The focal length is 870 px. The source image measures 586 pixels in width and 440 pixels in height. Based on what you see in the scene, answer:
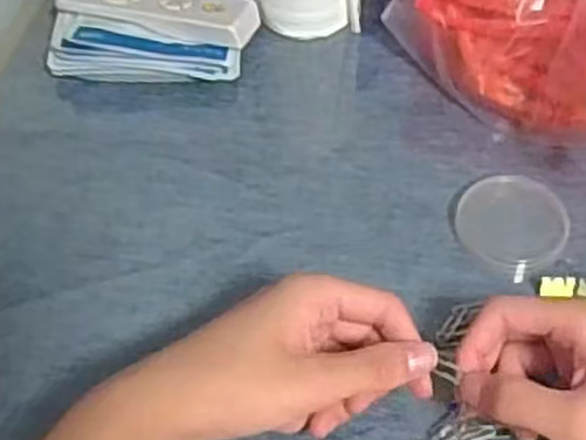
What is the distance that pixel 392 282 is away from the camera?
1.636 feet

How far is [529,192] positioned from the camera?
52.7 centimetres

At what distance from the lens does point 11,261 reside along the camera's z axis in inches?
20.28

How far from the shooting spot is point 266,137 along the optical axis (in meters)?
0.574

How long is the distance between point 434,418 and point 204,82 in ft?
0.953

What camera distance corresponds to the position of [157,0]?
24.49 inches

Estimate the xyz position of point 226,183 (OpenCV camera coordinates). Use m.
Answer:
(-0.040, -0.023, 0.548)

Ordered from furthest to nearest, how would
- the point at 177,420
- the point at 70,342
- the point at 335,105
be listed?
the point at 335,105 > the point at 70,342 > the point at 177,420

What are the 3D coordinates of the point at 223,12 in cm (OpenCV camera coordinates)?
(-4.7, -14.4, 61.2)

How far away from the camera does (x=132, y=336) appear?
0.482 metres

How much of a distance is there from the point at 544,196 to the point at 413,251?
9.2 centimetres

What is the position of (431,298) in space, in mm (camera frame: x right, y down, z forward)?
(79, 45, 488)

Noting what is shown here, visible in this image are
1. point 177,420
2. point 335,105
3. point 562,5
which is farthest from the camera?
point 335,105

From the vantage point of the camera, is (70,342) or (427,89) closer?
(70,342)

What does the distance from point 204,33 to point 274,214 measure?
0.151 meters

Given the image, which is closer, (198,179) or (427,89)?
(198,179)

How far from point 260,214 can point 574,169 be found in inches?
8.18

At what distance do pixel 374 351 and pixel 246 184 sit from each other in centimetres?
18.3

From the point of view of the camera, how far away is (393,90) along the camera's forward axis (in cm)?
60.5

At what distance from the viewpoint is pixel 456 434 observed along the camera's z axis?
43.2 cm

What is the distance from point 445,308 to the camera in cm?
48.2

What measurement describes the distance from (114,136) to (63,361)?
0.164 m

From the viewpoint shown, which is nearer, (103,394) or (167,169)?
(103,394)
